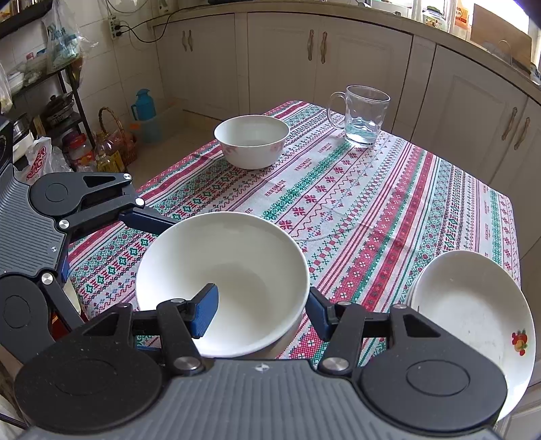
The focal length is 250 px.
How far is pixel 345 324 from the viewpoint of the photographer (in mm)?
81

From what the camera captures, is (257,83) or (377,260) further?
(257,83)

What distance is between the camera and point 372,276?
24.1 centimetres

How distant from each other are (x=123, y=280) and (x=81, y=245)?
10.1 cm

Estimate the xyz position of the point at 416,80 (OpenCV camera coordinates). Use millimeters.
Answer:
(545, -536, 645)

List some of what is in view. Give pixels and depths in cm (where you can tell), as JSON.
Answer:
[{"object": "floor", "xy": [163, 151], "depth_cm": 140.3}, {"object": "striped tablecloth", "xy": [372, 203], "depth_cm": 31.2}, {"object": "large white bowl", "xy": [223, 274], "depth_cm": 17.8}, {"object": "glass mug", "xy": [361, 115]}]

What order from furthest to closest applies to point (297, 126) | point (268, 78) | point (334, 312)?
point (268, 78) → point (297, 126) → point (334, 312)

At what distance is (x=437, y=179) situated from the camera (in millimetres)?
354

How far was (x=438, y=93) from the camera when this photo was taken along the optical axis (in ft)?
2.03

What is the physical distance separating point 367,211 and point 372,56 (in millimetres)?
774

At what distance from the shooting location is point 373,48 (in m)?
0.66

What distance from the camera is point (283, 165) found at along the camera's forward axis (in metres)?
0.37

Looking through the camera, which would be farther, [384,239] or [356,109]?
[356,109]

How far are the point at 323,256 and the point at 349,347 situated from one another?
19.9 centimetres

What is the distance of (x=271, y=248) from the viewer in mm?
171

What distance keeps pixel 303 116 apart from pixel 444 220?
0.34 m

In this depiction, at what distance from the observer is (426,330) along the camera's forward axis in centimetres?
7.0

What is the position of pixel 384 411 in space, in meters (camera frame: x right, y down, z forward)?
(0.024, 0.035, 0.036)
